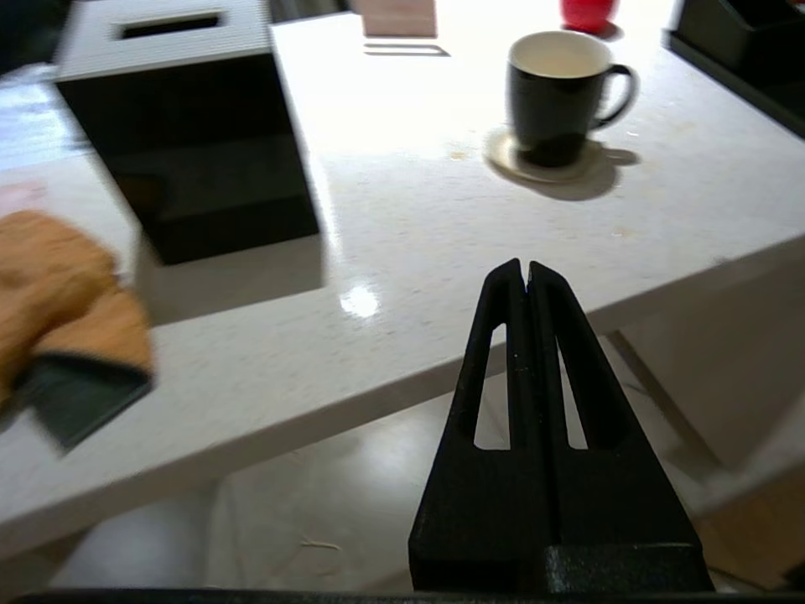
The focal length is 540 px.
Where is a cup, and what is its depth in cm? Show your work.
Location: (558, 100)
Opposite edges: (517, 148), (584, 34)
Apparent span = √((584 − 517)² + (148 − 34)²) = 132 px
Physical span ≈ 11.7 cm
Distance = focal length × physical span / apparent span = 540 × 11.7 / 132 = 47.9 cm
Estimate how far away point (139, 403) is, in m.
0.352
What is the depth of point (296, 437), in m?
0.357
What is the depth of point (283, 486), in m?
1.234
